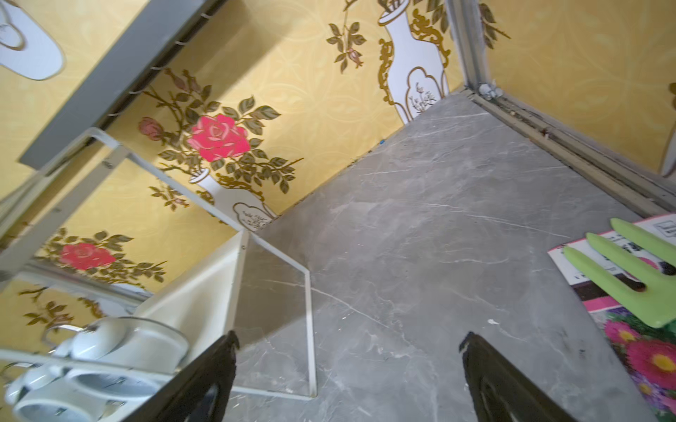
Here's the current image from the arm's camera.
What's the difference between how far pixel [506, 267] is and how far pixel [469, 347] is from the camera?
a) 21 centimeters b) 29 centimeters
a
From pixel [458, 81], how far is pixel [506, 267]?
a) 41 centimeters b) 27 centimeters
a
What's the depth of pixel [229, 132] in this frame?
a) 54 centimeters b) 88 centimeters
a
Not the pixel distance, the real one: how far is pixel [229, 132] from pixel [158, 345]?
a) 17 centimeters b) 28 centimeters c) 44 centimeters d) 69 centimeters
c
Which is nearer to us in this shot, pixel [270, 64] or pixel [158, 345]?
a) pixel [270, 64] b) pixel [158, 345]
b
